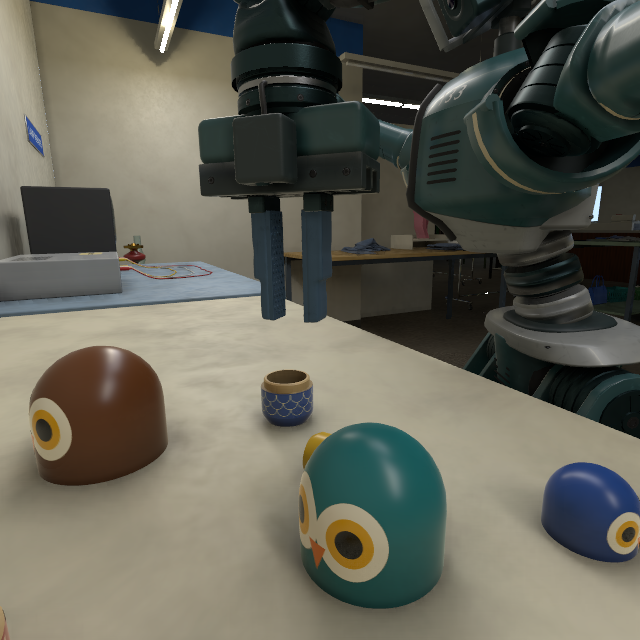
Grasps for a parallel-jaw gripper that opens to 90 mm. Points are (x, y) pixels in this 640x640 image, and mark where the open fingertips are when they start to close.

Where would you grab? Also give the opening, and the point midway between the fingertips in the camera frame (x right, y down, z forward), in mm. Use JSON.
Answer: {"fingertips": [[278, 492], [470, 514]], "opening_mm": 89, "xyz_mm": [23, 85, 196]}

